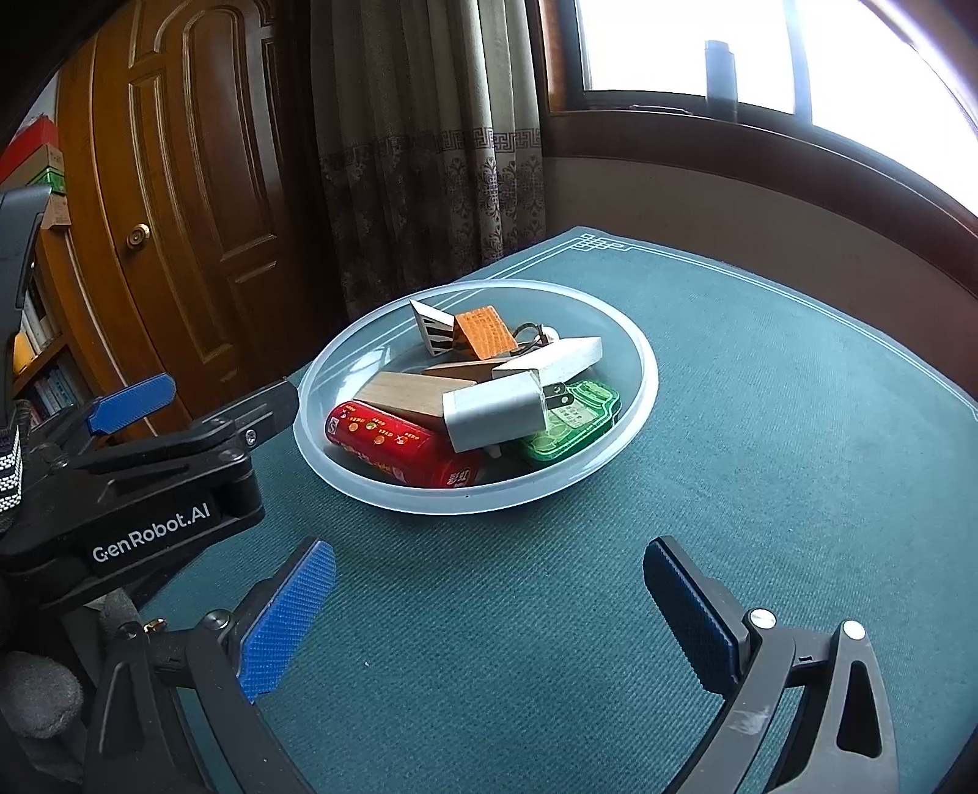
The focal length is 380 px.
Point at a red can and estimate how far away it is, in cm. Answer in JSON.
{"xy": [415, 456], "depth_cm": 17.5}
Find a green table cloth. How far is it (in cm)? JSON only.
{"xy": [497, 651], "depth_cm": 13.2}
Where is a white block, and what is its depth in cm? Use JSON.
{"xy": [562, 360], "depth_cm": 21.0}
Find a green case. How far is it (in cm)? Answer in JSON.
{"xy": [585, 420], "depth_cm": 17.7}
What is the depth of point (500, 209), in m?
0.74
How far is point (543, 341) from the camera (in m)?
0.25
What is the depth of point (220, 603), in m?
0.15
